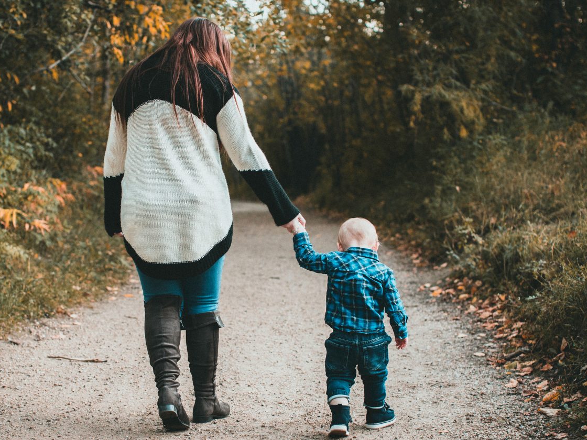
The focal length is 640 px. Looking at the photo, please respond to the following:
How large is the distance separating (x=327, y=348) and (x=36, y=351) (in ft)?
8.19

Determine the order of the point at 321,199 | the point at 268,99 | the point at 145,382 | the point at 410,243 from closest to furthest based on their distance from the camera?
the point at 145,382 → the point at 410,243 → the point at 321,199 → the point at 268,99

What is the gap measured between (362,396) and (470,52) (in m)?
7.85

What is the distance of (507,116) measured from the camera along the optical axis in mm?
10417

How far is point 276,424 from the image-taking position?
344cm

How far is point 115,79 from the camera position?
1286 centimetres

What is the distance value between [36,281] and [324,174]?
49.7 ft

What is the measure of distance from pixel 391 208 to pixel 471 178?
346 centimetres

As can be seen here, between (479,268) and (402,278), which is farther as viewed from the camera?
(402,278)

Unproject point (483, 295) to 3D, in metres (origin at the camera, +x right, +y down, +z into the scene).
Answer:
(1.71, 0.69, 5.97)

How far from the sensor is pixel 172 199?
2.97 metres

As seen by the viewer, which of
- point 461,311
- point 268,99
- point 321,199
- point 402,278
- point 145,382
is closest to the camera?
point 145,382

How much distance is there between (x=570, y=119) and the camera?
9867 mm

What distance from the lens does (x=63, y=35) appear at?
796cm

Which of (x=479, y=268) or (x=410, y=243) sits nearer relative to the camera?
(x=479, y=268)

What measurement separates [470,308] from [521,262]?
1.98 feet

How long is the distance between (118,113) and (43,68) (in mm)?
5592

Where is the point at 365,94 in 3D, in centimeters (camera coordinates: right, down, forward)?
(180, -315, 1634)

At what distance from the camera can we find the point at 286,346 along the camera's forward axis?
16.5ft

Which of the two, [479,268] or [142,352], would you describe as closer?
[142,352]

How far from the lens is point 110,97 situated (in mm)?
13596

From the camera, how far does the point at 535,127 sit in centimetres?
972

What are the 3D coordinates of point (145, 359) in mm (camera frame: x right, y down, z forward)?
(-1079, 1015, 4630)
